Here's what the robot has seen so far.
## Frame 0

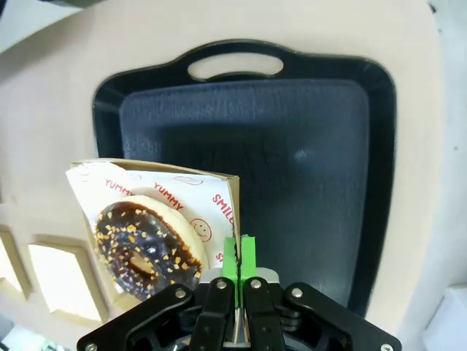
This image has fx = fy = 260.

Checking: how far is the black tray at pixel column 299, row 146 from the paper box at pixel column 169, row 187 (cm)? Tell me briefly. About 14.2 cm.
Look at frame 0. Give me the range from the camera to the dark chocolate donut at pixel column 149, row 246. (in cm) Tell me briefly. Maybe 14.4 cm.
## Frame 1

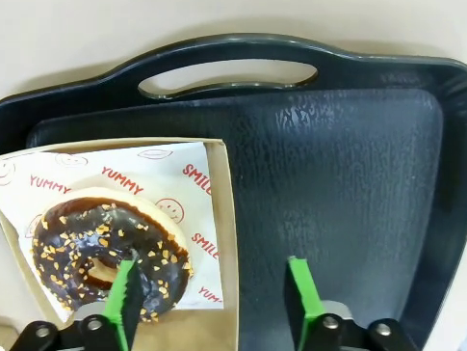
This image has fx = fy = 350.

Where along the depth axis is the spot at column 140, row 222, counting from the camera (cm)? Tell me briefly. Its depth is about 16.1 cm.
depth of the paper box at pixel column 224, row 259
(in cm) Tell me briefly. About 18.2 cm from the camera.
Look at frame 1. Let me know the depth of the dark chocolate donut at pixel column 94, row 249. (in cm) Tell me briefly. 16.7 cm or so.
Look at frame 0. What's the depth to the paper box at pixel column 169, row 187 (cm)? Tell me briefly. 14.4 cm from the camera.
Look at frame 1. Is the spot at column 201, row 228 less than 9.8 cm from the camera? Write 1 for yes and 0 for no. 0
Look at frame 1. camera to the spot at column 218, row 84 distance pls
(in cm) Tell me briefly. It's roughly 16.9 cm from the lens.
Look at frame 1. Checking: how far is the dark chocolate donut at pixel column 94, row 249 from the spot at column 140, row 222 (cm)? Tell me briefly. Roughly 3.1 cm in a straight line.
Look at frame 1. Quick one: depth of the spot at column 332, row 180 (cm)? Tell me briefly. About 19.4 cm.
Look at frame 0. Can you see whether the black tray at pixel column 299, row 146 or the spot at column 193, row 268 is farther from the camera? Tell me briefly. The black tray at pixel column 299, row 146, it's more distant.
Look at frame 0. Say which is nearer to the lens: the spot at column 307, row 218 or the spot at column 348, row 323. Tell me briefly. The spot at column 348, row 323 is closer.
